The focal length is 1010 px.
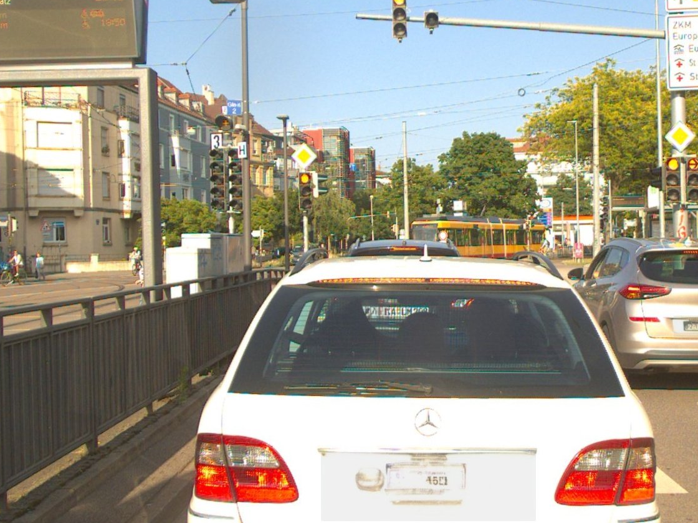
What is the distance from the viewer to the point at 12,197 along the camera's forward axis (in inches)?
2971

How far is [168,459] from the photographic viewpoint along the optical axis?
6879 mm

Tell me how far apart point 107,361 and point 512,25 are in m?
13.9

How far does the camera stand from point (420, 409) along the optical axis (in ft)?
10.8

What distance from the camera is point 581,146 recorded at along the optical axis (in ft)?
231

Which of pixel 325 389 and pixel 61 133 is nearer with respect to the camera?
pixel 325 389

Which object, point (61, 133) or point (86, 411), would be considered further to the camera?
point (61, 133)

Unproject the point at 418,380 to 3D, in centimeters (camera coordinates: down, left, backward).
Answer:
(38, -23, -337)

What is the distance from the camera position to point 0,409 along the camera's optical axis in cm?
502

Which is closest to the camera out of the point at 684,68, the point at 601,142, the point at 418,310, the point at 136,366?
the point at 418,310

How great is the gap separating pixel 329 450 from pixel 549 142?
6878cm

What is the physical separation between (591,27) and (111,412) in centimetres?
1446

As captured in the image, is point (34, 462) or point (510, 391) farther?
point (34, 462)

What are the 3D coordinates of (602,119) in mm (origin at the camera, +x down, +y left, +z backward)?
(-9206, -17198, -66965)

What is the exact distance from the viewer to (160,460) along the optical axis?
6.85 metres

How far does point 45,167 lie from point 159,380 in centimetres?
7041

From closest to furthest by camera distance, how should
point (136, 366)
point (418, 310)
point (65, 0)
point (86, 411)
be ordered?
point (418, 310) → point (86, 411) → point (136, 366) → point (65, 0)

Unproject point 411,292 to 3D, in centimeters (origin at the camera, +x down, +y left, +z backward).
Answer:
(11, -23, -366)

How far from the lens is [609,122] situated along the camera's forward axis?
65.9 metres

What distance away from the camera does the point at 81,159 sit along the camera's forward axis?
76588 mm

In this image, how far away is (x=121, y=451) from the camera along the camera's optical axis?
21.9 feet

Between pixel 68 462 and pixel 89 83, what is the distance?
3.57 metres

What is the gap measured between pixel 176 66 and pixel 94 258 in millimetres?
50878
